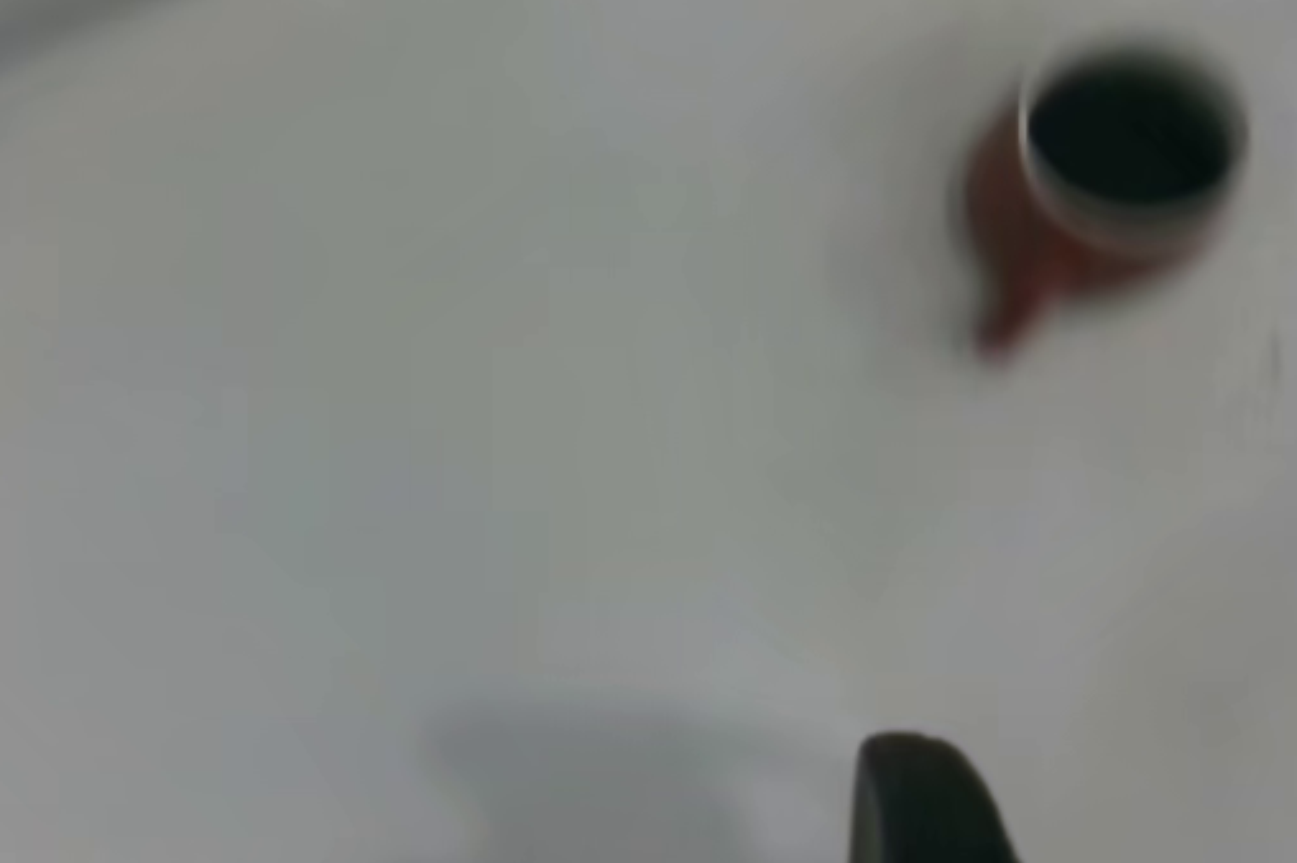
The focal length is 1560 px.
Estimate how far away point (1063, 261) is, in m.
0.546
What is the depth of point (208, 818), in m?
0.614
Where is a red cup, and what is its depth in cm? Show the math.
Position in the image: (1101, 182)
Edges: (1034, 72), (1139, 279)
Size in the image = √((1139 - 1034)² + (279 - 72)²) = 232 px
Real size ≈ 8.2 cm
Distance = focal length × real size / size in the image = 1560 × 8.2 / 232 = 55.1 cm
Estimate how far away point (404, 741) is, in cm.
61.2
